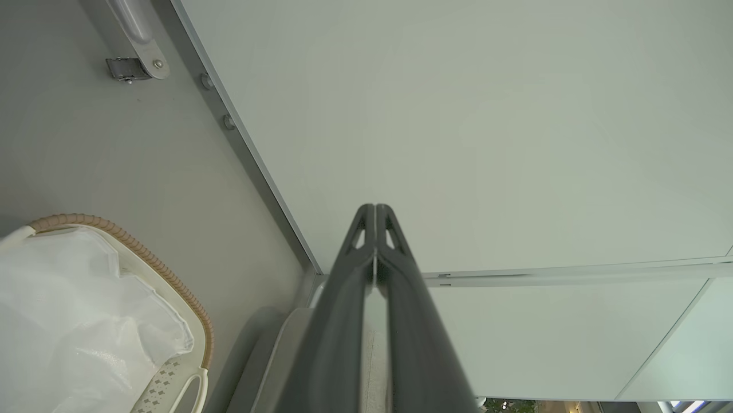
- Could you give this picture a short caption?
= Gripper beside a lined basket
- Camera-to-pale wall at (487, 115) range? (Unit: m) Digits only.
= 0.535
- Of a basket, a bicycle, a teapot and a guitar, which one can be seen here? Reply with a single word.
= Basket
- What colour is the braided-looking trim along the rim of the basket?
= Tan or light brown
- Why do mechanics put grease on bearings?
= Grease reduces friction and wear between the moving parts.
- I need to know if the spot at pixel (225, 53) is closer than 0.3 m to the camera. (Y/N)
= N.
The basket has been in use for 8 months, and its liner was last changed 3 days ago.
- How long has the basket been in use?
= The basket has been in use for 8 months.
